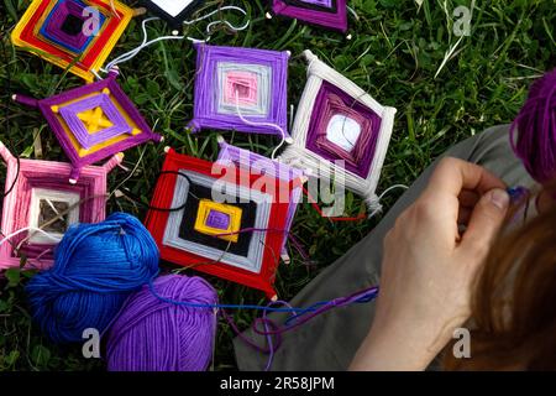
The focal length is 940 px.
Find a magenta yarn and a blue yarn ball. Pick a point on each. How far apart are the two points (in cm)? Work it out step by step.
Magenta yarn: at (164, 328), depth ≈ 73.3 cm
Blue yarn ball: at (92, 276), depth ≈ 73.7 cm
Offset across the image ≈ 7.1 cm
Depth offset = 73.7 − 73.3 = 0.4 cm
Straight-line distance = √(offset across the image² + depth offset²) = √(7.1² + 0.4²) = 7.1 cm
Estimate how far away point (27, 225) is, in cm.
77.8
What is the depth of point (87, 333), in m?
0.754
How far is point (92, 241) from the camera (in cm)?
73.8
